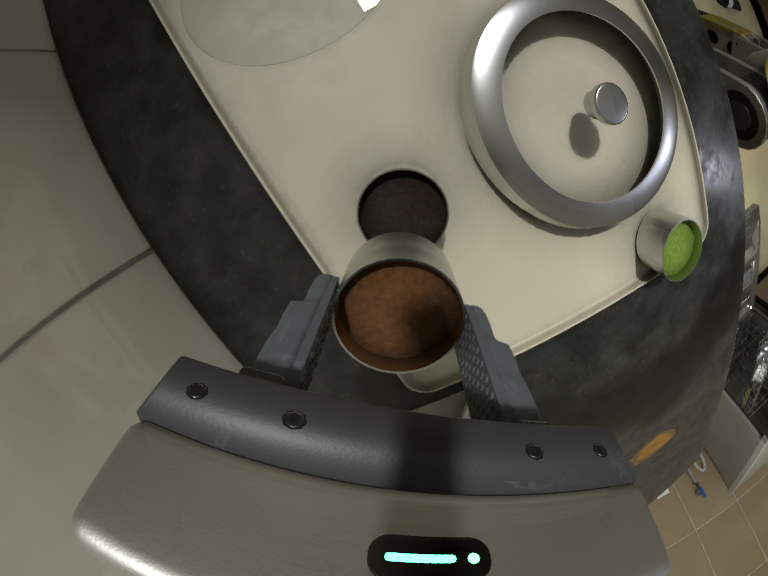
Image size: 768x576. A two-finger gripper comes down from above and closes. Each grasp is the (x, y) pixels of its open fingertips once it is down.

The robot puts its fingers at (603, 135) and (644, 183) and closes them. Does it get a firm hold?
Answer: No

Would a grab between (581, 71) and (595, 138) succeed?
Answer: Yes

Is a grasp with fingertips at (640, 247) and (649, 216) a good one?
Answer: No

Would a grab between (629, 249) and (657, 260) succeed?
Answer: Yes

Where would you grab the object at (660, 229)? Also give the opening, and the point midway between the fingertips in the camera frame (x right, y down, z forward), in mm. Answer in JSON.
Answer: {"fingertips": [[639, 271], [660, 197]], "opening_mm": 73, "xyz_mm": [244, -48, 222]}

